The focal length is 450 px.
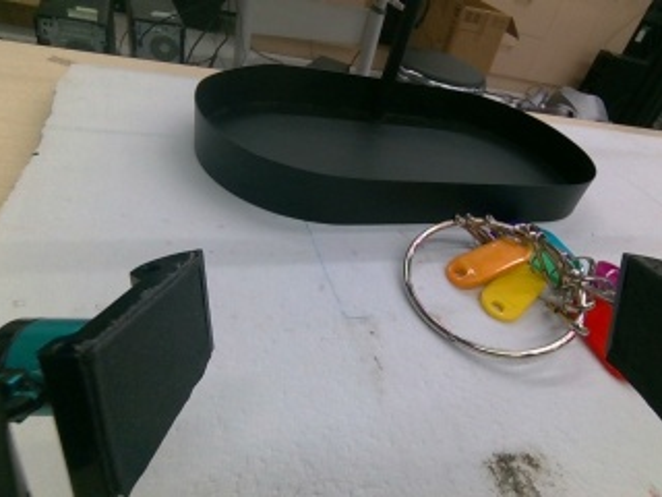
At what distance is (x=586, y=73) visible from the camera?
2802mm

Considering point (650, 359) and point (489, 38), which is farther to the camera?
point (489, 38)

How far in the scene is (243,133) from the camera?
0.306m

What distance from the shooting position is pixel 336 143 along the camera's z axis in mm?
327

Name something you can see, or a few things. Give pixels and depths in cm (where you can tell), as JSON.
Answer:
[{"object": "key ring", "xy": [489, 301]}, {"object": "black tray", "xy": [392, 156], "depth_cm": 33.1}]

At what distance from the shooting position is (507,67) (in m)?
2.746

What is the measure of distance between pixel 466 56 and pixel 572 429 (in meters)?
2.314

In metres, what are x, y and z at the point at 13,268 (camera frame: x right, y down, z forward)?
(-0.122, 0.008, 0.182)

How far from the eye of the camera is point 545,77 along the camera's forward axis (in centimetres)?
279.6

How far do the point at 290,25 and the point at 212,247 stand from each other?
1.826 meters

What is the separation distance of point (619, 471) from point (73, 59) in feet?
1.521

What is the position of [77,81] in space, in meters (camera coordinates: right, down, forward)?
(-0.172, -0.113, 0.317)

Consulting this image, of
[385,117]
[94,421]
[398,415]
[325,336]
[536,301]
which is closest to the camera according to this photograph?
[94,421]

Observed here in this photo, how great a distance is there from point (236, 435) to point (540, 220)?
248mm

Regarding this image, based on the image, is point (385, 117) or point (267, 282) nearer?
point (267, 282)

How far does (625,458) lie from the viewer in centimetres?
16.8

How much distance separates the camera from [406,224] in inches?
10.43

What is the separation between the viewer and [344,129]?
1.144ft
